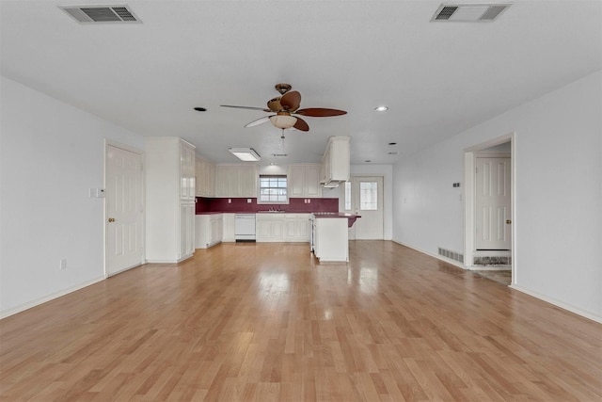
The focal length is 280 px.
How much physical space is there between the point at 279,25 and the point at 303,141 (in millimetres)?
3817

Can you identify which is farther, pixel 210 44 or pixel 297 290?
pixel 297 290

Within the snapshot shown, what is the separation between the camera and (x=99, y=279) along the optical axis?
4363mm

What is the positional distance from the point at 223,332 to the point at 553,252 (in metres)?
3.85

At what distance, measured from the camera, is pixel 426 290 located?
3867 mm

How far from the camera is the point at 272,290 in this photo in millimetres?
3861

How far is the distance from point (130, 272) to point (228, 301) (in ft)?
8.48

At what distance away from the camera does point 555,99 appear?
3.38m

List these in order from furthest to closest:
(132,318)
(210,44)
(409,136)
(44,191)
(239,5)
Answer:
(409,136), (44,191), (132,318), (210,44), (239,5)

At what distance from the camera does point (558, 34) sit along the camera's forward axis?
2238 millimetres

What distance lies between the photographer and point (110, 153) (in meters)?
4.65

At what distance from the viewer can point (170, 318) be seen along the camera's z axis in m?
2.90

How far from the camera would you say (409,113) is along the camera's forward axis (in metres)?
4.17

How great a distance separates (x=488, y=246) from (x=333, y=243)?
2831mm

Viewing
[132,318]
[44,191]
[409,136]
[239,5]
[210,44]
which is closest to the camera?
[239,5]

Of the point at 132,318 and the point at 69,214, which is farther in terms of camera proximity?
the point at 69,214

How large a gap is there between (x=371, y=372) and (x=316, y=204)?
7.37 metres

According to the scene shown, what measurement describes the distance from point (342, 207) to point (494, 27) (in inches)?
282

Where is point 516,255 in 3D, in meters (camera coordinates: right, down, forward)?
(3.02, 0.76, 3.96)

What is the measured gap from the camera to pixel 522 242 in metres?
3.86

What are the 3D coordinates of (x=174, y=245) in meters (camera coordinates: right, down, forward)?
(-2.51, 0.88, 5.63)

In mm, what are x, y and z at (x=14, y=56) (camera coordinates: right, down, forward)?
(-2598, -1306, 2570)

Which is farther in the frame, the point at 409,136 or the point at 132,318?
the point at 409,136
